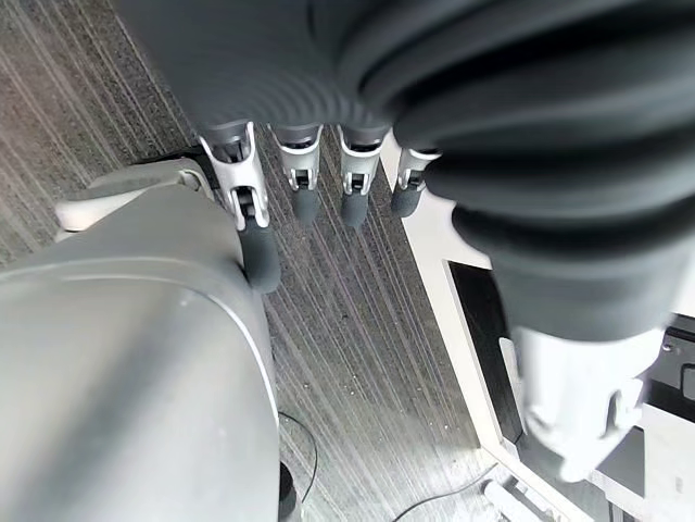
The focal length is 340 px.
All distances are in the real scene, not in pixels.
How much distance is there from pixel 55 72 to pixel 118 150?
11.5 centimetres

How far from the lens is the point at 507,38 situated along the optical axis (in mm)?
50

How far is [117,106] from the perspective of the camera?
486 mm

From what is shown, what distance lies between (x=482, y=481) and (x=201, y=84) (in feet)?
4.448

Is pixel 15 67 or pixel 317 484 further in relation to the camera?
pixel 317 484

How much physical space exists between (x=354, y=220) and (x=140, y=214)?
0.105 meters

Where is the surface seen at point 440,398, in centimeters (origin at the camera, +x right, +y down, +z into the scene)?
(23.4, 32.3, 93.3)

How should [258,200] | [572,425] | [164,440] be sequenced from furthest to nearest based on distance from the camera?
[258,200], [572,425], [164,440]

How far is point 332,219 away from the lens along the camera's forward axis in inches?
25.93

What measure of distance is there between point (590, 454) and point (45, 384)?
0.140m

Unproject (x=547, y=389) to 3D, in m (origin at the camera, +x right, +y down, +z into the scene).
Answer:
(0.051, 0.029, 0.090)

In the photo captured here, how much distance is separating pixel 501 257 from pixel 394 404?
2.849 feet

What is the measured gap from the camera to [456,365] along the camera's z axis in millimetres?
915

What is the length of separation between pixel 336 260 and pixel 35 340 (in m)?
0.616

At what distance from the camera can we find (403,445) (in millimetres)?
931

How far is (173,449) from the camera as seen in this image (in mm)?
61

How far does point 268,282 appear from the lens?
0.518 ft

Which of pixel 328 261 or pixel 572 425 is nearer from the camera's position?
pixel 572 425

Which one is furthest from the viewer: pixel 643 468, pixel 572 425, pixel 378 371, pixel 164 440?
pixel 378 371

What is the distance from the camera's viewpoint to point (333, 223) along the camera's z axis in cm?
66.2

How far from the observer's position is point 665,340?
386 millimetres

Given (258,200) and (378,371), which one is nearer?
(258,200)

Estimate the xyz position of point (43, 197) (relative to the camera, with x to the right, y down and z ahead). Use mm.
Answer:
(-447, -120, 486)
